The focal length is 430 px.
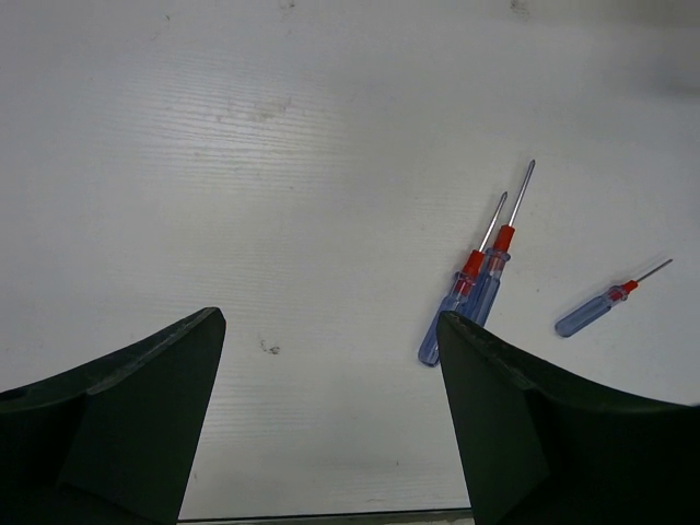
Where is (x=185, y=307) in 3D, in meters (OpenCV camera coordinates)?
(-0.125, 0.030, 0.332)

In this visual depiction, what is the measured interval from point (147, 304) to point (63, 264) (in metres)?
0.07

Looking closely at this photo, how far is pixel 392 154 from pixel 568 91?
0.558 feet

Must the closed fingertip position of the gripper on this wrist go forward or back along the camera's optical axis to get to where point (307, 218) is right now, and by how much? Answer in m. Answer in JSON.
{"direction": "forward", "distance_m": 0.193}

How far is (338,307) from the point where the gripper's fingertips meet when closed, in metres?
0.20

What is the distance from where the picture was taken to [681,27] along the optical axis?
1.260ft

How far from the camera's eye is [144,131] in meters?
0.32

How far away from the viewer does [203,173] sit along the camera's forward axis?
330mm

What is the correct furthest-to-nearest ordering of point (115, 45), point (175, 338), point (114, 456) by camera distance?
point (115, 45) > point (175, 338) > point (114, 456)

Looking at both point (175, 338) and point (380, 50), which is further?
point (380, 50)

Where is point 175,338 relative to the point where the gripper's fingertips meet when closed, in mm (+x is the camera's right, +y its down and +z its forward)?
(-39, 1, -39)

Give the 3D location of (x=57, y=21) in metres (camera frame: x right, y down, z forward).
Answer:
(-0.212, -0.183, 0.311)

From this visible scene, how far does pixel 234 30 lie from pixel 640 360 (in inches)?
17.84

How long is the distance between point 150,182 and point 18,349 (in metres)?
0.16

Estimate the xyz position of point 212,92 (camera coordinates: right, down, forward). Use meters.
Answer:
(-0.103, -0.137, 0.328)

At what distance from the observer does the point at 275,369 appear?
34.3cm

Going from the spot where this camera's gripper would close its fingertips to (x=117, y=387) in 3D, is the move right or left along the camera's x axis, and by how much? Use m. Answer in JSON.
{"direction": "left", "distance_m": 0.038}

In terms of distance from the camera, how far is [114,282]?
32.3 centimetres

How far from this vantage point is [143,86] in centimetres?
32.1

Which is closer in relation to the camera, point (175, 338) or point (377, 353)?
point (175, 338)

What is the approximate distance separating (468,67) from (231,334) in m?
0.29

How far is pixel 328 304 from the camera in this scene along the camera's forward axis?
1.139 feet

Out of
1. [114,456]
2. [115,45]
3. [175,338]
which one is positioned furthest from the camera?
[115,45]

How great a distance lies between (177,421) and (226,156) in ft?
0.85

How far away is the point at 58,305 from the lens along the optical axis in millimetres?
318

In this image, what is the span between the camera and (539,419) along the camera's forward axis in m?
0.07
